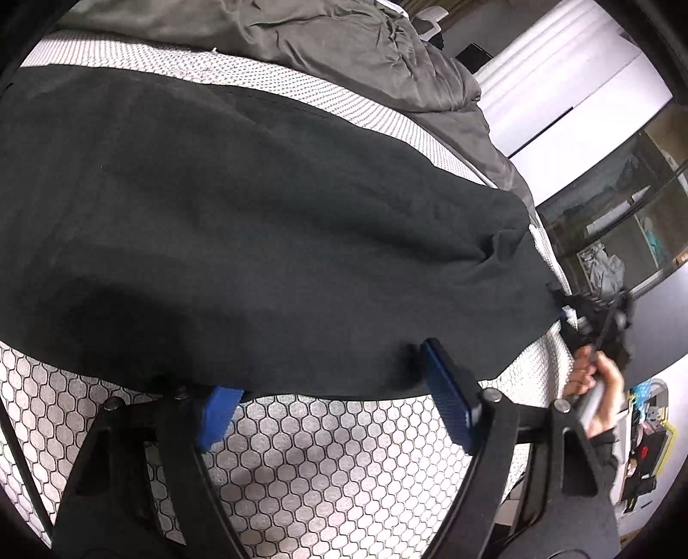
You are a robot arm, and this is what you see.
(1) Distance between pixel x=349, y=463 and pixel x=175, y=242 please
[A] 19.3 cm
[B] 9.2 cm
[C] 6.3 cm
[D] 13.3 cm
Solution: [D]
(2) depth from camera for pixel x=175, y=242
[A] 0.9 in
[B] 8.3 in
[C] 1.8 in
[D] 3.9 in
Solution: [D]
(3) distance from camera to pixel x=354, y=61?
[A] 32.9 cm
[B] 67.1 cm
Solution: [A]
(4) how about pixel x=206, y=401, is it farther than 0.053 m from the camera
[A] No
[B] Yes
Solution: [B]
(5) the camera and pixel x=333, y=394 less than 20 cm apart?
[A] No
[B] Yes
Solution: [B]
